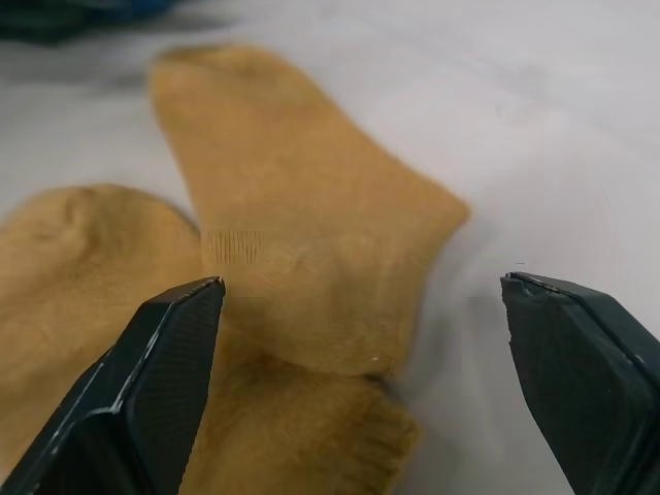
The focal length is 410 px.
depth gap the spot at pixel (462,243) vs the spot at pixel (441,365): 28 mm.
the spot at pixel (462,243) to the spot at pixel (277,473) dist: 91 mm.
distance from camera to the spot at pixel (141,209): 134 mm.
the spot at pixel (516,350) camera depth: 91 mm.
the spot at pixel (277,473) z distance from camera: 92 mm.
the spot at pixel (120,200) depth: 136 mm.
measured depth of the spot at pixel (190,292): 83 mm.
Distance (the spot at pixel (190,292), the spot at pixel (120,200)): 71 mm.
